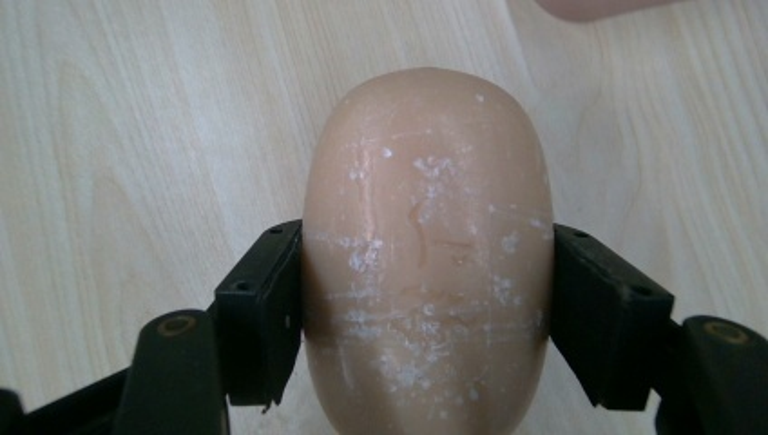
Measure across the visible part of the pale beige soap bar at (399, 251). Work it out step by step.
Physical size ≈ 5.0 cm
Endpoints: (305, 251), (551, 251)
Size in pixels = 551 − 305 = 246 px
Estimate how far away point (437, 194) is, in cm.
7.0
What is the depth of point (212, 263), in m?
0.140
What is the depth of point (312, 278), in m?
0.078
